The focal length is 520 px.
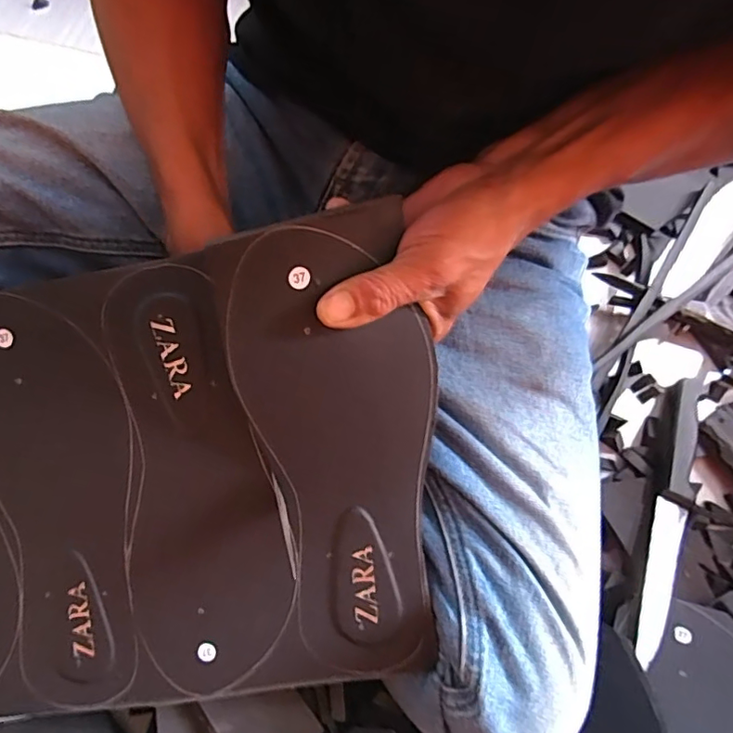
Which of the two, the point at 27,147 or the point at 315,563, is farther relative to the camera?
the point at 27,147

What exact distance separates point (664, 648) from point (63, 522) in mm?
401

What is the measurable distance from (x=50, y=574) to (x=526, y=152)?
35.5 cm

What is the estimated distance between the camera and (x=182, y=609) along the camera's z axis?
0.947 ft

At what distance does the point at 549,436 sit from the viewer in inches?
13.48

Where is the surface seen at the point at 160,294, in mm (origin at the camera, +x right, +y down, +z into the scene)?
(-116, -39, 279)

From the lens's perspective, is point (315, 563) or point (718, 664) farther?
point (718, 664)

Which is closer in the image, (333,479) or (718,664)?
(333,479)

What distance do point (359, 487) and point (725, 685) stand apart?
0.899 feet

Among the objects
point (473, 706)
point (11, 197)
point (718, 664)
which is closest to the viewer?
point (473, 706)

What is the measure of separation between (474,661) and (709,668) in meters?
0.193

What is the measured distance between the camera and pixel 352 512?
0.290 meters

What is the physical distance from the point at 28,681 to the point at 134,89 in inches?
14.00

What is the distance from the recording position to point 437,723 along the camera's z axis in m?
0.283

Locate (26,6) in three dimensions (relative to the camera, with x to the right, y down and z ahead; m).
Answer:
(-0.420, -0.437, 0.622)

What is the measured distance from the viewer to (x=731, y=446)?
47.2 cm

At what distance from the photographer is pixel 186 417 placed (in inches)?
11.25

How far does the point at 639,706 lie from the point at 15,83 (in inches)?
33.09

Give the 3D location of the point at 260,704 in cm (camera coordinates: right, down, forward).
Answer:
(-6.8, 21.4, 30.7)

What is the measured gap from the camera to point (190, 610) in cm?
28.9

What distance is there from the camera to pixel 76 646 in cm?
28.2

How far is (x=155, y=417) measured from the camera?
0.935ft

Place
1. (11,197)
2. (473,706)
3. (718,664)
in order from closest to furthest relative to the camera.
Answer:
(473,706)
(11,197)
(718,664)
